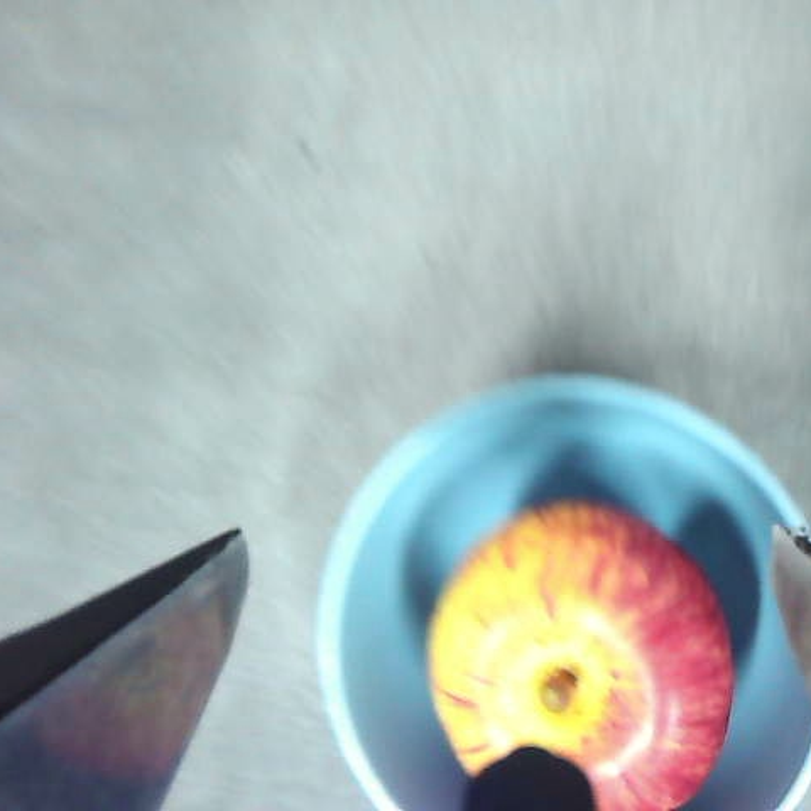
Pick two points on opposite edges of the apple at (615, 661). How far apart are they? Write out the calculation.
Real span ≈ 7.0 cm
Edge pixels: (435, 613), (732, 693)
Span in the image = √((732 − 435)² + (693 − 613)²) = 308 px
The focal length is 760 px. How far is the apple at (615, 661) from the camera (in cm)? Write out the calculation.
Depth = focal length × real span / span in the image = 760 × 7.0 / 308 = 17.3 cm
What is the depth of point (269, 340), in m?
0.254
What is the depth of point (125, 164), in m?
0.265
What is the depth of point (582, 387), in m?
0.188
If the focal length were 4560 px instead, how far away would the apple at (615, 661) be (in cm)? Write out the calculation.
Depth = focal length × real span / span in the image = 4560 × 7.0 / 308 = 103.6 cm
